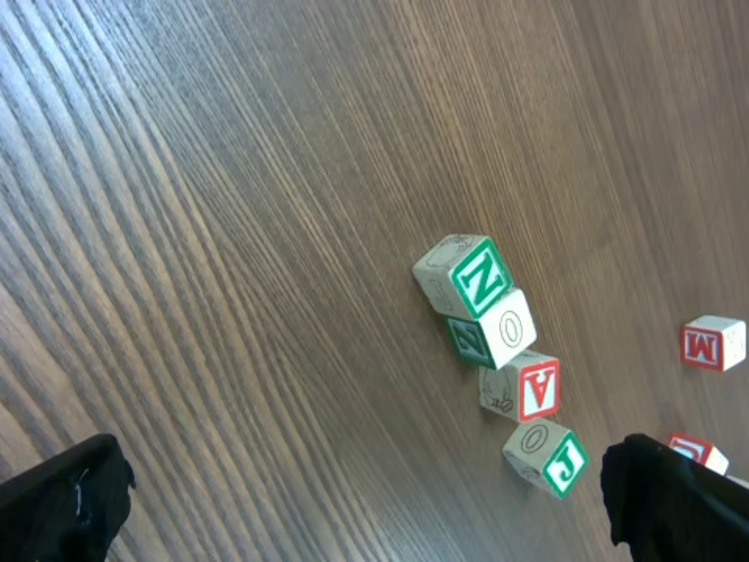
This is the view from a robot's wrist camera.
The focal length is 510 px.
What's the straight-line gap from fingertip to the red-faced cube at column 520, row 387? (Unit: inches) Roughly is fine.
Answer: 7
Could you estimate how far the green-faced cube at column 492, row 336 is from the camera? (Unit: inches) Roughly is fine.
Answer: 9
How should I move, left or right, to get my gripper in line with the green-faced cube at column 492, row 336?
Answer: right
